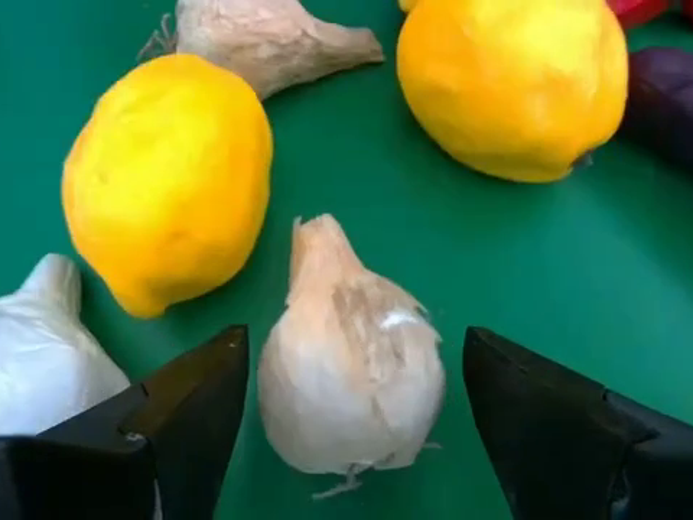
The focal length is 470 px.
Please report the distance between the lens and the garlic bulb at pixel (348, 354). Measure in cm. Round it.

Along the camera's viewing axis, the garlic bulb at pixel (348, 354) is 9 centimetres out.

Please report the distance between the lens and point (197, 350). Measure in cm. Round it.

Along the camera's viewing axis, point (197, 350) is 9 centimetres out.

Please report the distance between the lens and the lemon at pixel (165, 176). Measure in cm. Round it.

Along the camera's viewing axis, the lemon at pixel (165, 176) is 9 centimetres out.

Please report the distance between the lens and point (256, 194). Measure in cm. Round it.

Along the camera's viewing axis, point (256, 194) is 11 centimetres out.

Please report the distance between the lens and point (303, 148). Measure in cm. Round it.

Along the camera's viewing axis, point (303, 148) is 15 centimetres out.

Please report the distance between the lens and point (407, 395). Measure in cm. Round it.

Along the camera's viewing axis, point (407, 395) is 9 centimetres out.

